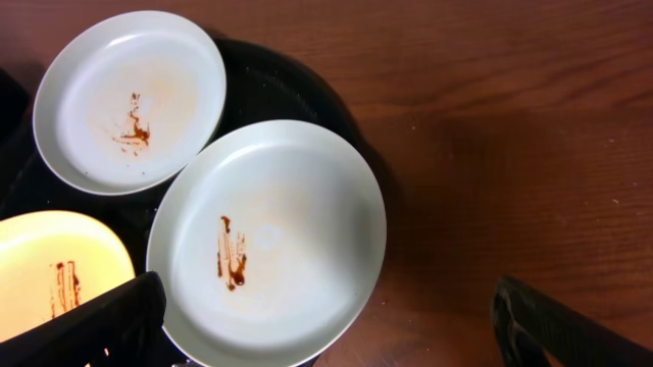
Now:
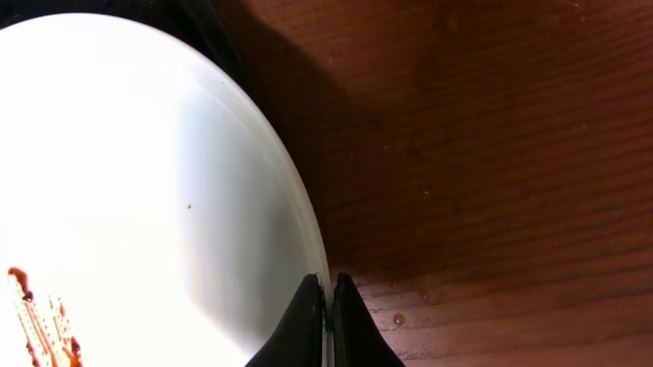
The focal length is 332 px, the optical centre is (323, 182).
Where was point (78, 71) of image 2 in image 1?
[289, 138]
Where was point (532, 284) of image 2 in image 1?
[480, 278]
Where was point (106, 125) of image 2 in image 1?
[291, 161]
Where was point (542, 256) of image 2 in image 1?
[486, 264]
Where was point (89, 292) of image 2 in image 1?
[259, 233]
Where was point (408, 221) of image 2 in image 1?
[419, 235]
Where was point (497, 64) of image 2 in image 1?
[469, 171]
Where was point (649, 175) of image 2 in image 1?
[540, 233]
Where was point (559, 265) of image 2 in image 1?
[495, 271]
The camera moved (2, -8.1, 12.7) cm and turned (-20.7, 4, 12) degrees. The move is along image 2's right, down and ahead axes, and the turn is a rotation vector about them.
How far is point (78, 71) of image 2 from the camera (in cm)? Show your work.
In image 1: (289, 138)
Lens distortion: small
Without the rotation = (289, 138) rotated by (20.7, -4, -12) degrees = (236, 16)
Shift in x = 236 - 78 = 158 px
Pixels from centre = 236 - 323 = -87 px
Depth = (focal length × move right - pixels from centre × move ahead) / shift = (332 × 2 - (-87) × 12.7) / 158 = (664 - (-1104.9)) / 158 = 1768.9 / 158 = 11.2 cm
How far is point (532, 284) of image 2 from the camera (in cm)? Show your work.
In image 1: (480, 278)
Lens distortion: small
Without the rotation = (480, 278) rotated by (20.7, -4, -12) degrees = (453, 125)
Shift in y = 125 - 284 = -159 px
Pixels from centre = 125 - 182 = -57 px
Depth = (focal length × move down - pixels from centre × move ahead) / shift = (332 × (-8.1) - (-57) × 12.7) / (-159) = (-2689.2 - (-723.9)) / (-159) = -1965.3 / (-159) = 12.4 cm
